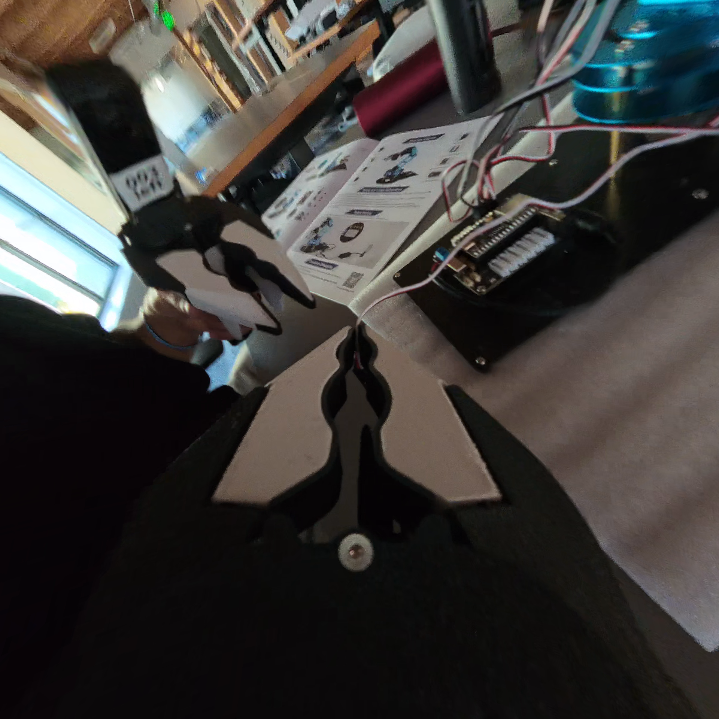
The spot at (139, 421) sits 275 millimeters from the camera.
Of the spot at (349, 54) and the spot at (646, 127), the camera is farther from the spot at (349, 54).
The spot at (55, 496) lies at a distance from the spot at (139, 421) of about 86 millimeters.
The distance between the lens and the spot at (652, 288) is 164 millimeters.
